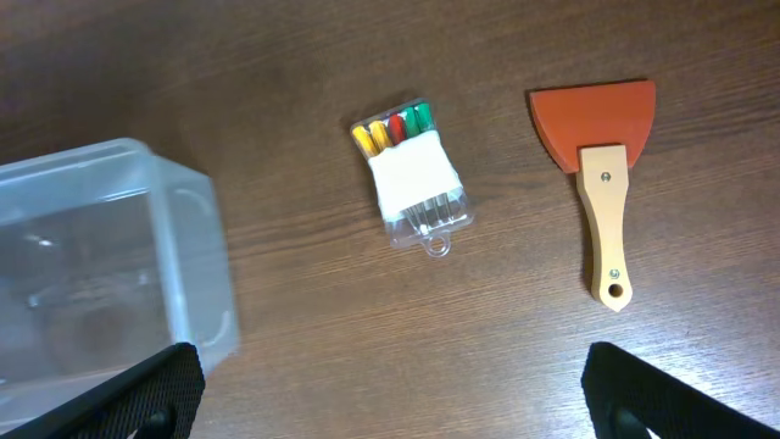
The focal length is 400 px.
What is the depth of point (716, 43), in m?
0.32
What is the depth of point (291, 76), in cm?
36.3
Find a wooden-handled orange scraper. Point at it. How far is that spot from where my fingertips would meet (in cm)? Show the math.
Where the fingertips would meet: pixel (385, 363), depth ≈ 9.5 cm
Wooden-handled orange scraper: pixel (599, 159), depth ≈ 31.2 cm
Forward = object depth - fingertip depth = 31.2 - 9.5 = 21.7 cm
Right of the fingertips ≈ 16.9 cm
Down from the fingertips ≈ -8.2 cm
Distance = √(forward² + right² + down²) = √(21.7² + 16.9² + (-8.2)²) = 28.7 cm
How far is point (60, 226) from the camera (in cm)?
38.4
